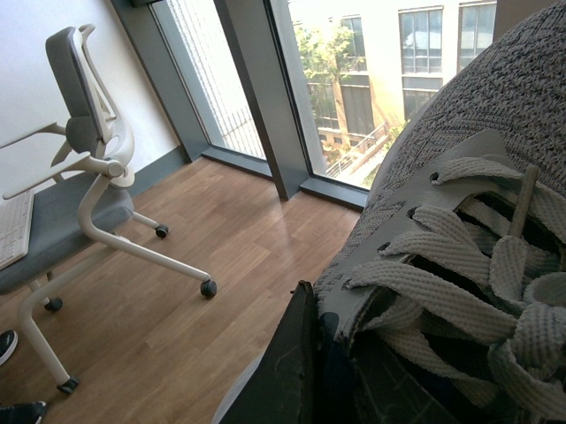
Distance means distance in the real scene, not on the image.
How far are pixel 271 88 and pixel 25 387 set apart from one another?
125.3 cm

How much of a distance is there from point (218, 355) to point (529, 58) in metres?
0.977

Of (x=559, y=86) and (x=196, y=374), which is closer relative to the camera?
(x=559, y=86)

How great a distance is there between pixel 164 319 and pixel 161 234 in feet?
1.562

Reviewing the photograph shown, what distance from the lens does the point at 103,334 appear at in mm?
1138

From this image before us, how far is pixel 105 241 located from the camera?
35.43 inches

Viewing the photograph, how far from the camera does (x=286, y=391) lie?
6.1 centimetres

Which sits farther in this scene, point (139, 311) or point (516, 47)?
point (139, 311)

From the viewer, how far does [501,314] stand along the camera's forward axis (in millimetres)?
69

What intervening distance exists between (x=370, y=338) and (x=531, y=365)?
0.097 feet

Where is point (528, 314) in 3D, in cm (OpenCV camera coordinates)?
(4.8, 1.9, 6.7)

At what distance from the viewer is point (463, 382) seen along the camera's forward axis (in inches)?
2.89

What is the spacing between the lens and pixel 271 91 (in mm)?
1306

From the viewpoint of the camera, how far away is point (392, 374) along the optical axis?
0.214 ft

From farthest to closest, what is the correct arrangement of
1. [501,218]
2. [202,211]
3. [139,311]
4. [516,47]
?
[202,211], [139,311], [516,47], [501,218]

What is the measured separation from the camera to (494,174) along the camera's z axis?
0.284 ft

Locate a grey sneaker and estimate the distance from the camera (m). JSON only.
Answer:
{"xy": [460, 177], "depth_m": 0.091}

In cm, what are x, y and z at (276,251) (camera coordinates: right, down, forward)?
(-2.1, 12.0, 124.0)
